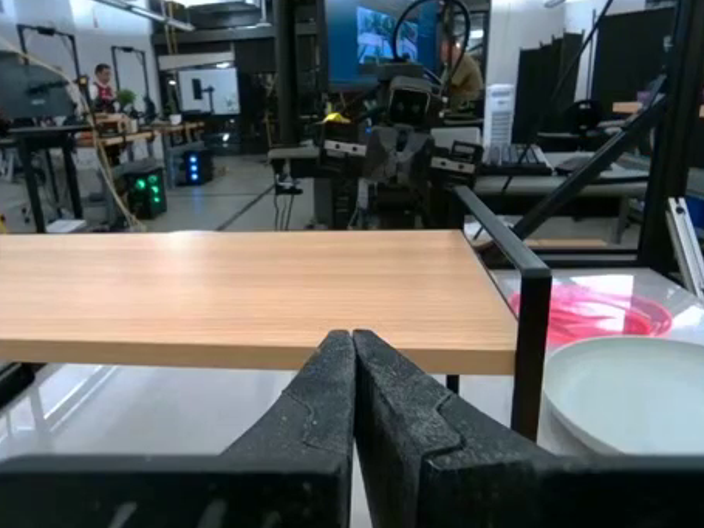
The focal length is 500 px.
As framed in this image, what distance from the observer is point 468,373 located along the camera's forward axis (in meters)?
0.212

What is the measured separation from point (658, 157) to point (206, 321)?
69.3 cm

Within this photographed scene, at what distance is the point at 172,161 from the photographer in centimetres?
464.8

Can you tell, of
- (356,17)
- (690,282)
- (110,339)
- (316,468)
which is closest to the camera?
(316,468)

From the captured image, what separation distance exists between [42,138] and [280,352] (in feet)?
13.545

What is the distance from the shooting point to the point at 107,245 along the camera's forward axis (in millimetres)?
371

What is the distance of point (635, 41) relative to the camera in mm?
3128

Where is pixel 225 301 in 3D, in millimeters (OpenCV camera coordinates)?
(-67, 20, 259)

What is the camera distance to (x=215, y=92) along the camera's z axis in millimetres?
4530

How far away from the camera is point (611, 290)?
2.173 feet

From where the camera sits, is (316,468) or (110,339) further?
(110,339)

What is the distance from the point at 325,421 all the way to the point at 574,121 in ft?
14.558

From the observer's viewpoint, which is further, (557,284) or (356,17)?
(356,17)

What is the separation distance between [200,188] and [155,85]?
1.041 m

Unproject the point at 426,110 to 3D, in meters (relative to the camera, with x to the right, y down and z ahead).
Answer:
(0.082, -0.173, 0.579)

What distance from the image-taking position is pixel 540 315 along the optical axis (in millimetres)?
199

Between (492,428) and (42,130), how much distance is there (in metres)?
4.175

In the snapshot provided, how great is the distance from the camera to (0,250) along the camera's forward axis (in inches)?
14.20

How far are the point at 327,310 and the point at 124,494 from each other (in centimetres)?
21.4

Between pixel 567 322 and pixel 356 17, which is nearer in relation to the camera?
pixel 567 322

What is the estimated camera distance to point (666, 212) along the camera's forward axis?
718 millimetres

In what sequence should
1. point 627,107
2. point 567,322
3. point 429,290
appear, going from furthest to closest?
1. point 627,107
2. point 567,322
3. point 429,290

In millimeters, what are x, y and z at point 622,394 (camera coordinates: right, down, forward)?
(224, 109, 435)
